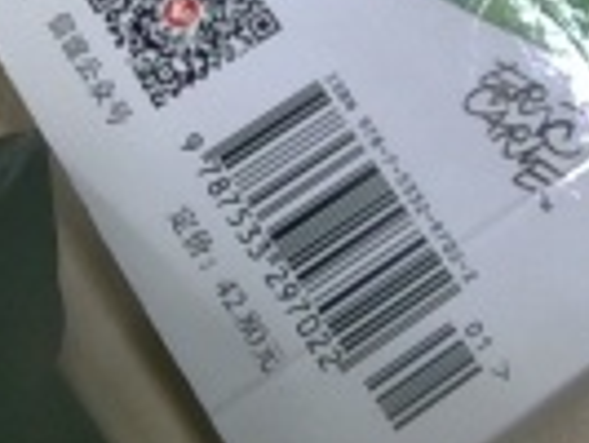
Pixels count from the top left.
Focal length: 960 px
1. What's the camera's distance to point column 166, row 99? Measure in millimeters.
106 mm
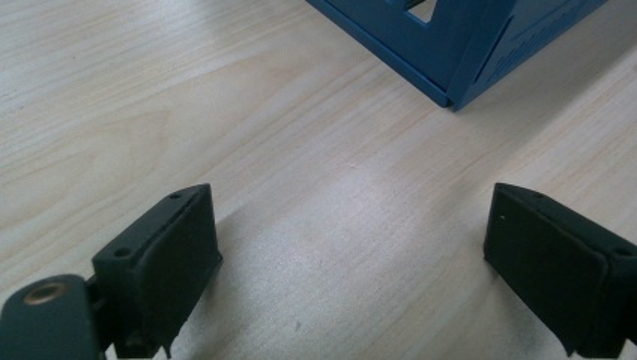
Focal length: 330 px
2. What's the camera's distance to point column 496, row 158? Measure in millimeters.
116 mm
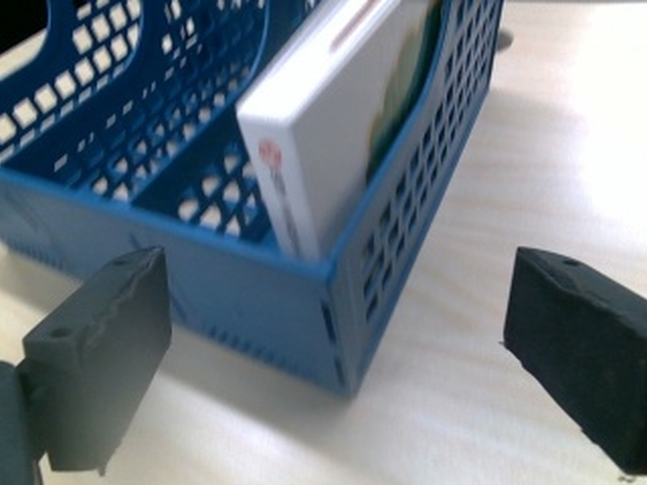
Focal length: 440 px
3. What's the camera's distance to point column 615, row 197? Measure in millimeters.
248 mm
